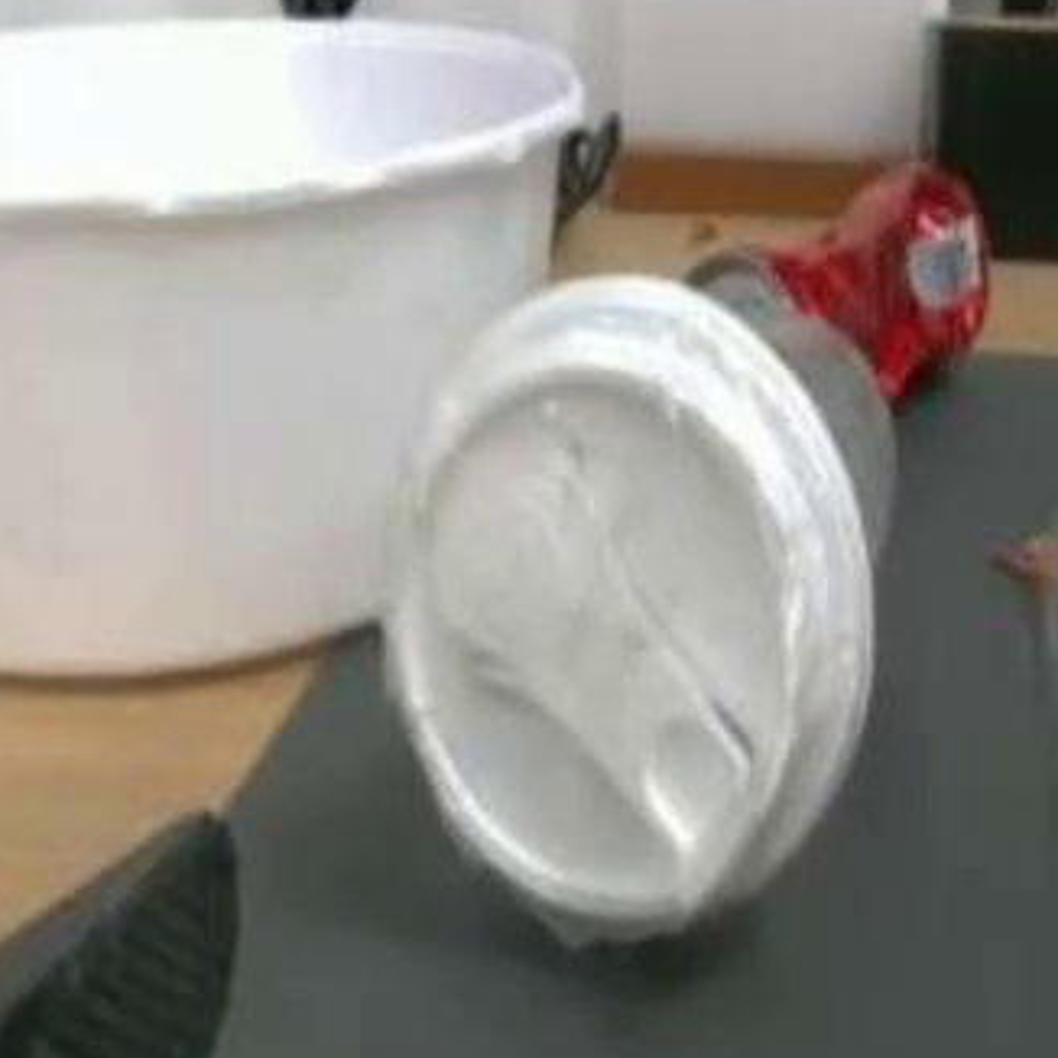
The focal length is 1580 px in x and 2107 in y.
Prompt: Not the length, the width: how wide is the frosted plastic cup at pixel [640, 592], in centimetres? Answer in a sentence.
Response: To fit around the frosted plastic cup at pixel [640, 592], the fingers should spread 8.3cm.

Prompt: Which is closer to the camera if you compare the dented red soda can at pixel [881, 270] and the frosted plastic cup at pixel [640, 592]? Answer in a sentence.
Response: Between the frosted plastic cup at pixel [640, 592] and the dented red soda can at pixel [881, 270], the nearer to the camera turns out to be the frosted plastic cup.

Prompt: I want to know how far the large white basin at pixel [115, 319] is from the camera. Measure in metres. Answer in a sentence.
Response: The large white basin at pixel [115, 319] appears at a camera distance of 0.332m.

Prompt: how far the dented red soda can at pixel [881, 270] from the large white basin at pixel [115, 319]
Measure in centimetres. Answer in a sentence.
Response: As the crow flies, the dented red soda can at pixel [881, 270] to the large white basin at pixel [115, 319] is 24.9cm.

